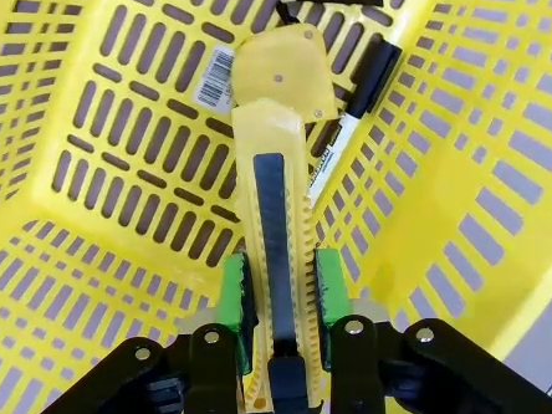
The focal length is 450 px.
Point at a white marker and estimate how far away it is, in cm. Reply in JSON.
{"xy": [356, 107], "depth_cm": 26.9}
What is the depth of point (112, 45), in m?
0.276
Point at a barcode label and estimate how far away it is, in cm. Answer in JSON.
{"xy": [216, 78], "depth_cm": 27.7}
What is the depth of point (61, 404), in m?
0.080
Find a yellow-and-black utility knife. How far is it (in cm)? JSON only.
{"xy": [280, 178], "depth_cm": 13.1}
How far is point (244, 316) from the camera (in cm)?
11.6
